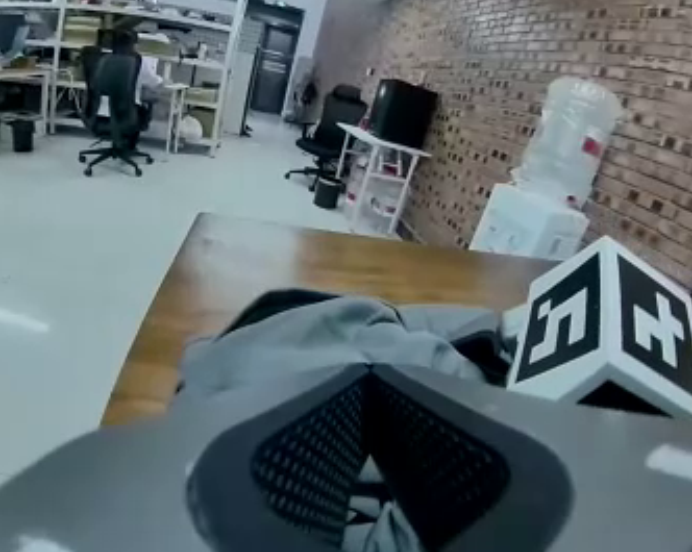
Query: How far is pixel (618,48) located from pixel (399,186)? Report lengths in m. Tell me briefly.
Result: roughly 2.20 metres
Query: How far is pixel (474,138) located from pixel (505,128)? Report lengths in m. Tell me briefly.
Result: roughly 0.32 metres
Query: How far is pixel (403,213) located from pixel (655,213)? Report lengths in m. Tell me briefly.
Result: roughly 2.26 metres
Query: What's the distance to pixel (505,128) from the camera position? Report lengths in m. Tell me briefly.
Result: Roughly 1.91 metres.
